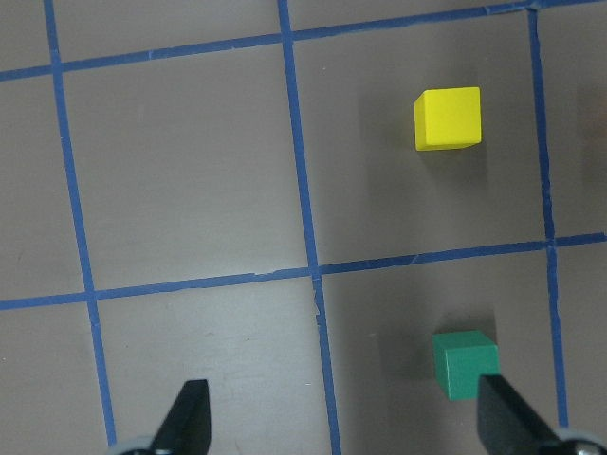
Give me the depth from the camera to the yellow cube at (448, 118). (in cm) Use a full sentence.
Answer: Along the camera's viewing axis, the yellow cube at (448, 118) is 39.3 cm out.
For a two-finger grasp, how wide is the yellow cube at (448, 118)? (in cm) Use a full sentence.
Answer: The span of the yellow cube at (448, 118) from edge to edge is 6.3 cm.
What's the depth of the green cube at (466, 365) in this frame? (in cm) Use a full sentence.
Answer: In camera coordinates, the green cube at (466, 365) has a depth of 40.8 cm.
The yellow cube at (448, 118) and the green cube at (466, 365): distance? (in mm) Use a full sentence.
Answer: The straight-line distance between the yellow cube at (448, 118) and the green cube at (466, 365) is 226 mm.
